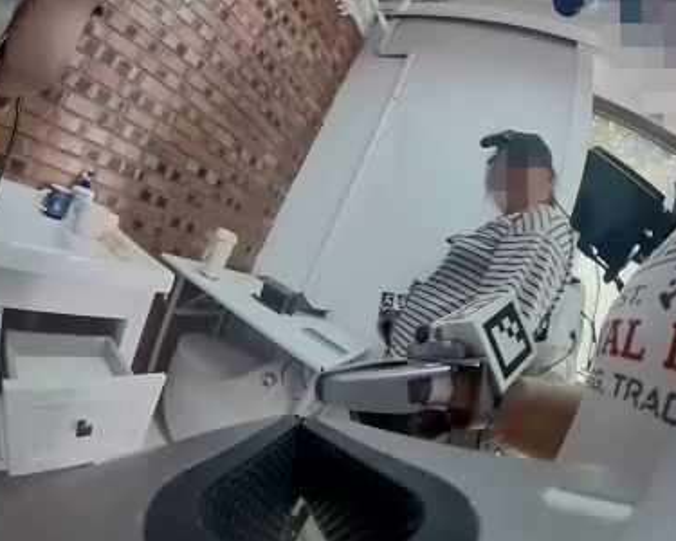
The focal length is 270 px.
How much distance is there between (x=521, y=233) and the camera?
2.187ft

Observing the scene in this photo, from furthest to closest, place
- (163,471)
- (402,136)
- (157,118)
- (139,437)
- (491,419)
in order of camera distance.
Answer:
(402,136)
(157,118)
(139,437)
(491,419)
(163,471)

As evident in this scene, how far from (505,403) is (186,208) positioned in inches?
55.42

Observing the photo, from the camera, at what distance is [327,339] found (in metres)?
0.99

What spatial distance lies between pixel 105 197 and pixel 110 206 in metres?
0.05

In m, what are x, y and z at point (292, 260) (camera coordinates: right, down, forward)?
(-0.277, -0.063, 1.658)

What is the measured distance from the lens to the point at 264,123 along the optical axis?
1428 mm

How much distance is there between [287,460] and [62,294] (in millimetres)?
622

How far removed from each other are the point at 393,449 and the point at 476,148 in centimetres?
175.9

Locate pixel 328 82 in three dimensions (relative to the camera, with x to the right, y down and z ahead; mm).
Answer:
(-28, -1375, 1766)

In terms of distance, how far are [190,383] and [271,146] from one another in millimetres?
1375

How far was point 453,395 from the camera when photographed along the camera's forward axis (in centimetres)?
20.3

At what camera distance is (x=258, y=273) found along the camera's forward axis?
5.657 ft

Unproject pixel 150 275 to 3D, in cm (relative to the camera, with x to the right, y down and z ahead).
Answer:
(-45.1, 0.9, 56.0)

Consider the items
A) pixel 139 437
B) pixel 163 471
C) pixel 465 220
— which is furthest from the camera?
pixel 465 220

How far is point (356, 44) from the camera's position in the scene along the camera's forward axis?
6.096 feet

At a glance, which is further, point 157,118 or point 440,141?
point 440,141

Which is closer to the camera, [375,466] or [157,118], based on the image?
[375,466]

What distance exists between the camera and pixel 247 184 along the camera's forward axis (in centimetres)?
149.4

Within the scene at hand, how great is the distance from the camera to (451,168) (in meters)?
1.48

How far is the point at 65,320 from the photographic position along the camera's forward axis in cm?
42.3

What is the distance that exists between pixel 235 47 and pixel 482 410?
1.62m

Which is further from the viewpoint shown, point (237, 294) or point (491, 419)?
point (237, 294)
